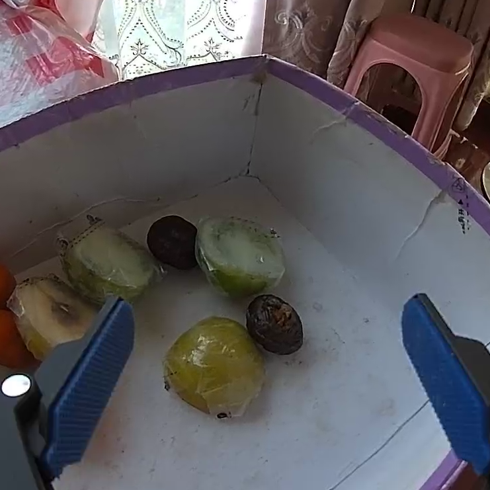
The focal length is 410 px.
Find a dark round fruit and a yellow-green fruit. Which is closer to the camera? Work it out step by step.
Dark round fruit: at (272, 323), depth ≈ 23.3 cm
Yellow-green fruit: at (213, 366), depth ≈ 21.1 cm
Compare the depths: 21.1 < 23.3
Closer: yellow-green fruit
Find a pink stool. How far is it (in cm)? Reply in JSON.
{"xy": [438, 58], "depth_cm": 91.8}
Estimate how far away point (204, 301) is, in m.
0.268
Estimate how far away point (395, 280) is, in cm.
26.9
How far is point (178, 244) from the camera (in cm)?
26.8
